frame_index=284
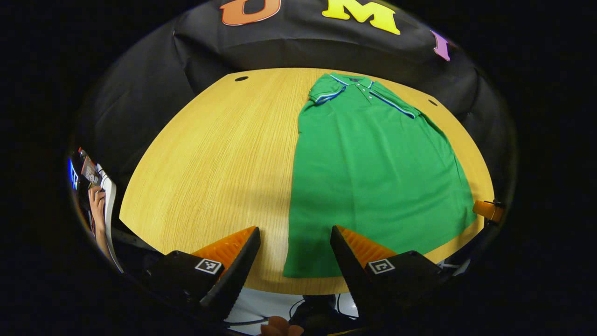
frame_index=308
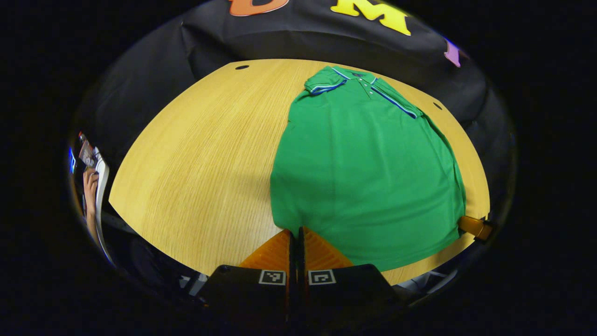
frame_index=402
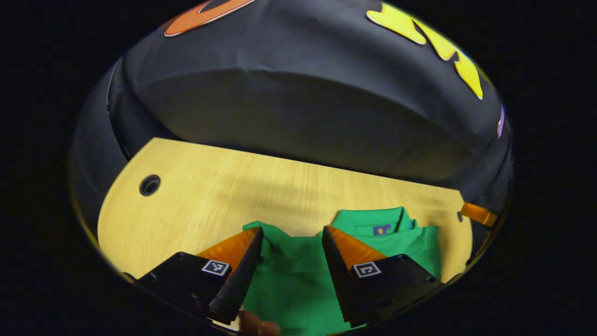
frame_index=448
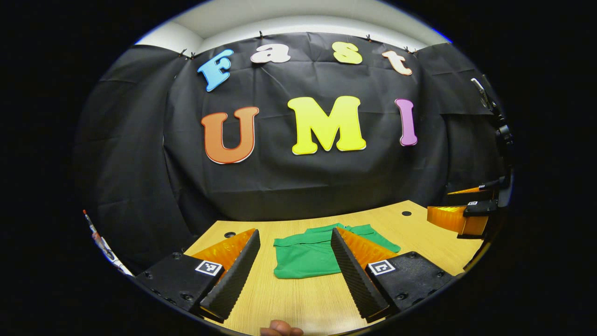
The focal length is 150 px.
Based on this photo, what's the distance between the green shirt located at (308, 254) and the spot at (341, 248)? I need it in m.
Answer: approximately 0.344 m
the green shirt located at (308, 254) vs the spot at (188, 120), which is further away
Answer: the spot at (188, 120)
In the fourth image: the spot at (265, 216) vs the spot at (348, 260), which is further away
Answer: the spot at (265, 216)
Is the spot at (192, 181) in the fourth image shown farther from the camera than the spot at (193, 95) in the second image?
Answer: yes
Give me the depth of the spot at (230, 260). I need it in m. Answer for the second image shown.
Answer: approximately 0.114 m
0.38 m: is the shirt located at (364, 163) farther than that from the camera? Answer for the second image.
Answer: no
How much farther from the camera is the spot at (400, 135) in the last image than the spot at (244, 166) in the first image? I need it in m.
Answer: 0.392 m
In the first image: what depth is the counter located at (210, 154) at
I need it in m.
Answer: approximately 0.214 m
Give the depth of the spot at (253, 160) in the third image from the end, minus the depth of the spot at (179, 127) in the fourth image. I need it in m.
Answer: -0.408 m
